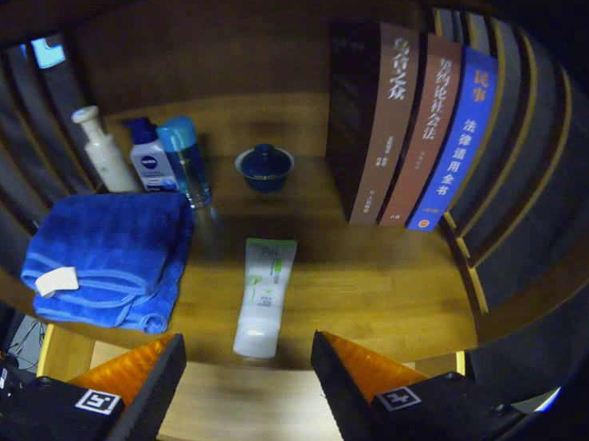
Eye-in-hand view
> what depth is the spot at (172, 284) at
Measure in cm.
23.3 cm
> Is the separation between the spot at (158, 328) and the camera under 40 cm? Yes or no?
yes
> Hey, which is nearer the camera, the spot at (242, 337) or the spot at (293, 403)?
the spot at (242, 337)
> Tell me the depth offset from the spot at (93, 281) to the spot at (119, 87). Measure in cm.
9.8 cm
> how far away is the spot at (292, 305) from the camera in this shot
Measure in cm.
24.2 cm
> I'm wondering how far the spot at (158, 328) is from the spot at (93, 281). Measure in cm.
8.3 cm
